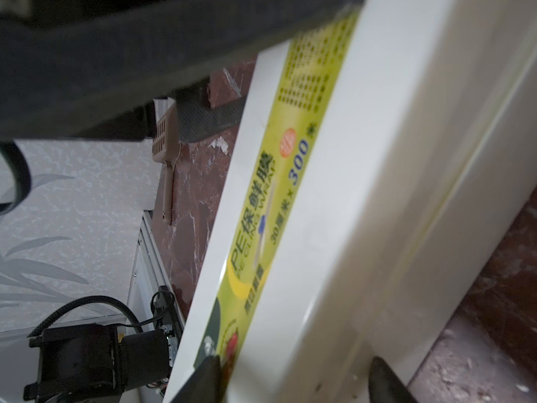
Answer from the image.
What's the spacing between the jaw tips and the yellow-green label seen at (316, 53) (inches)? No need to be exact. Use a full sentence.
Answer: The separation between the fingertips and the yellow-green label seen at (316, 53) measures 4 inches.
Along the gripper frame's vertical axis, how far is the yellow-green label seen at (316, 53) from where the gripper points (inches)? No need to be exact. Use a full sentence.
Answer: The up/down move of the end effector in its own frame that lines it up with the yellow-green label seen at (316, 53) is 4 inches up.
